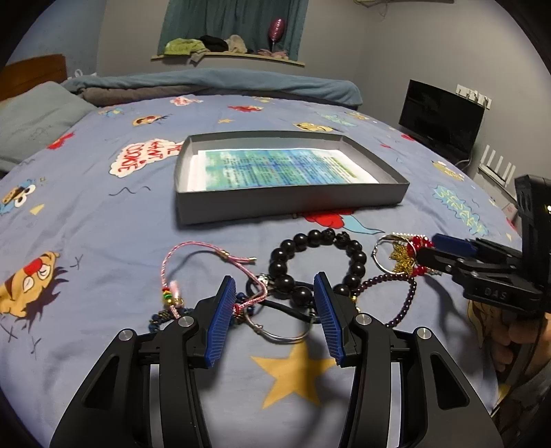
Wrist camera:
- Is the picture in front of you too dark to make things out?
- No, the scene is bright enough to make out the things on the bed clearly.
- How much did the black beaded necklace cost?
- I can't tell what the necklace cost just by looking at it.
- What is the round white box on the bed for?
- The box on the bed is grey and rectangular rather than round and white, and I can't tell what it's for.
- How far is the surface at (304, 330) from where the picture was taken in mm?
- 128 mm
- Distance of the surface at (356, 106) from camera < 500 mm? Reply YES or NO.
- NO
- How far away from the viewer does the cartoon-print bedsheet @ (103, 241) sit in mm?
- 157 mm
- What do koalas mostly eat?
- Koalas mostly eat eucalyptus leaves.
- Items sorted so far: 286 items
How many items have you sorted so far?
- 286 items
